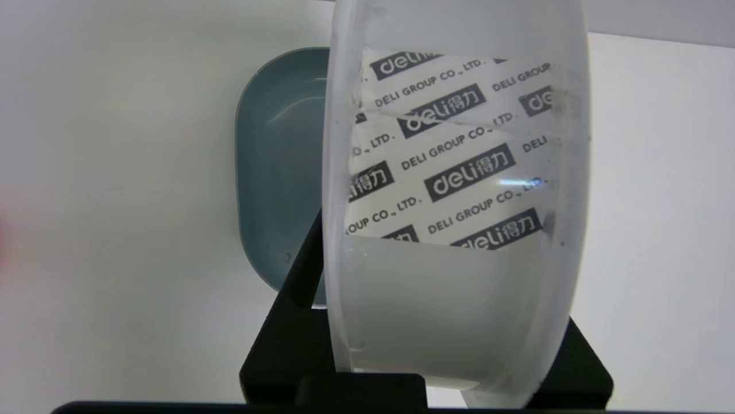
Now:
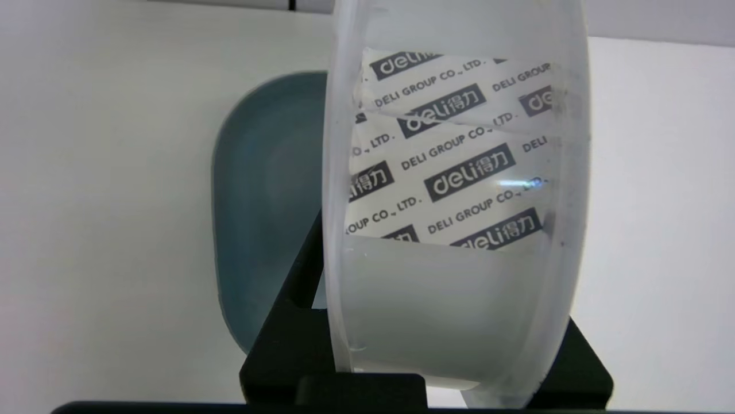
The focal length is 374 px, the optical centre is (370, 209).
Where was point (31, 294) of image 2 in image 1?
[58, 232]
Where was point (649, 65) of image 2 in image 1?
[602, 52]
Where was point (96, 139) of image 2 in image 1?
[113, 101]
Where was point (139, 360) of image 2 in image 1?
[150, 292]
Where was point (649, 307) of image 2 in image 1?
[596, 264]
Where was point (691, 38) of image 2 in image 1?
[639, 30]
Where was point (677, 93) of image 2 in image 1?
[626, 78]
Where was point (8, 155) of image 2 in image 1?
[37, 112]
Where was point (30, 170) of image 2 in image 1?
[56, 126]
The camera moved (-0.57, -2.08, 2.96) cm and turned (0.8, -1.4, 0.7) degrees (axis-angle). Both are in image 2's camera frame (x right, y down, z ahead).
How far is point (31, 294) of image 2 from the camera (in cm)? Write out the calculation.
Same point in image 1: (58, 232)
Lens distortion: small
With the camera's turn undone = (58, 232) rotated by (-0.8, 1.4, -0.7) degrees = (73, 240)
Shift in y = 240 − 294 = -54 px
Pixels from centre = 240 − 209 = 31 px
Depth = (focal length × move down − pixels from centre × move ahead) / shift = (374 × (-2.08) − 31 × 2.96) / (-54) = (-777.92 − 91.76) / (-54) = -869.68 / (-54) = 16.1 cm
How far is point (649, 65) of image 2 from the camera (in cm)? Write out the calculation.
Same point in image 1: (602, 52)
Lens distortion: small
With the camera's turn undone = (602, 52) rotated by (-0.8, 1.4, -0.7) degrees = (612, 53)
Shift in x = 612 − 649 = -37 px
Pixels from centre = 612 − 370 = 242 px
Depth = (focal length × move right − pixels from centre × move ahead) / shift = (374 × (-0.57) − 242 × 2.96) / (-37) = (-213.18 − 716.32) / (-37) = -929.5 / (-37) = 25.1 cm
